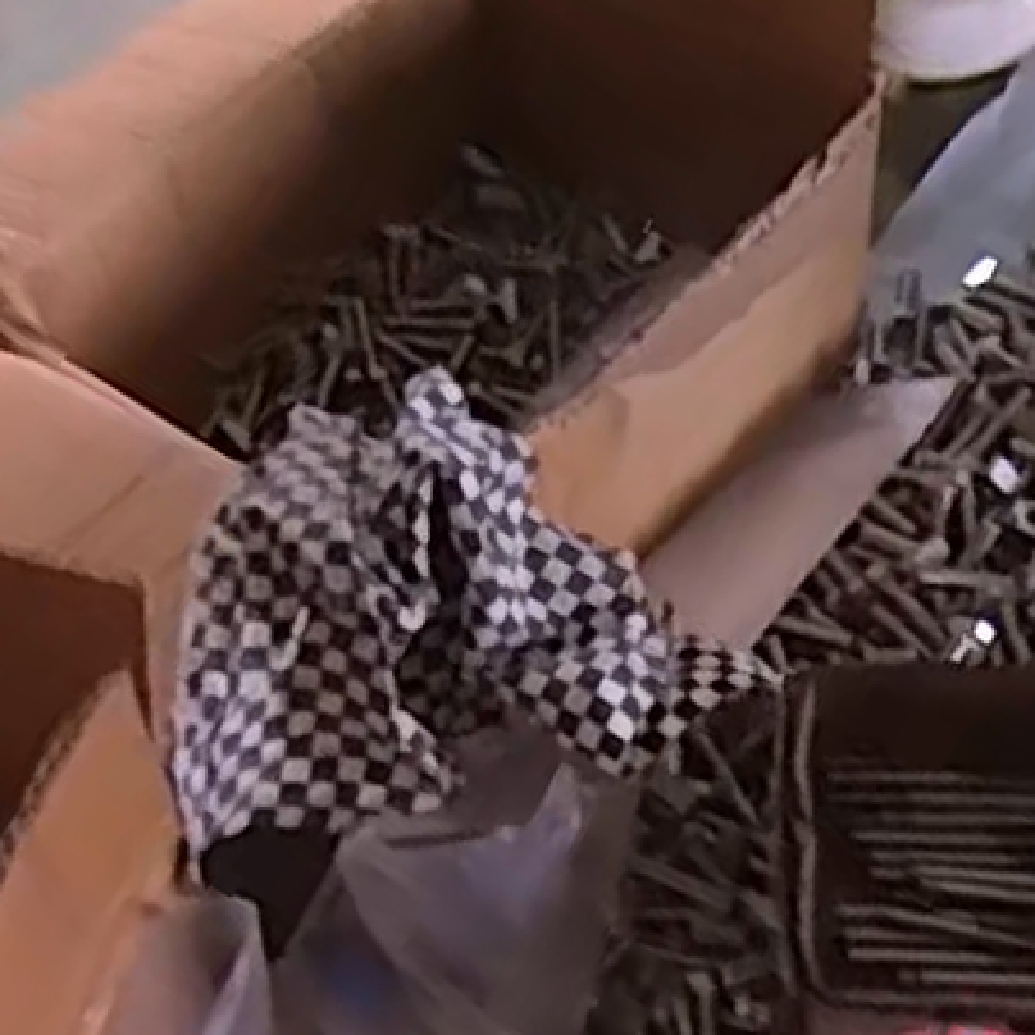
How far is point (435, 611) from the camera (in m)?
0.63
